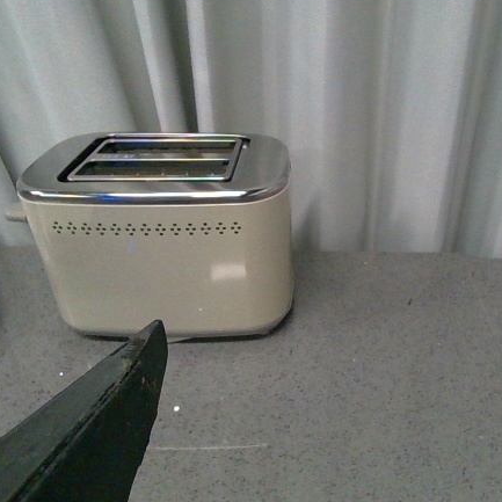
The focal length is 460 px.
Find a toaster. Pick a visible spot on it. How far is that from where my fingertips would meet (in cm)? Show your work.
Where the fingertips would meet: pixel (345, 333), depth ≈ 10.0 cm
Toaster: pixel (165, 226), depth ≈ 40.6 cm
Forward = object depth − fingertip depth = 40.6 − 10.0 = 30.6 cm
Right of the fingertips ≈ -13.5 cm
Down from the fingertips ≈ -2.5 cm
Total distance = √(forward² + right² + down²) = √(30.6² + (-13.5)² + (-2.5)²) = 33.5 cm
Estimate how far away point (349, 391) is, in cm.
43.4
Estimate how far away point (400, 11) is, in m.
0.529
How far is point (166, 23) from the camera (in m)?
0.520
